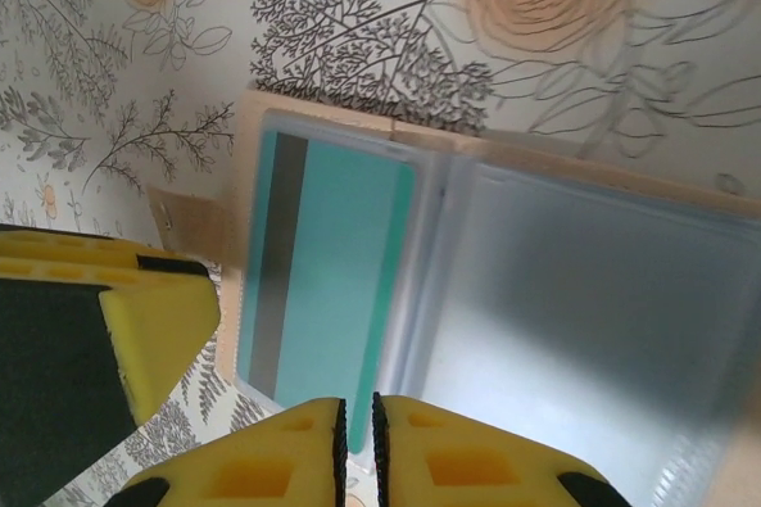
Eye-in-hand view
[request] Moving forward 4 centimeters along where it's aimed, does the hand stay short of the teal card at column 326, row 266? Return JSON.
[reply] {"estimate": true}
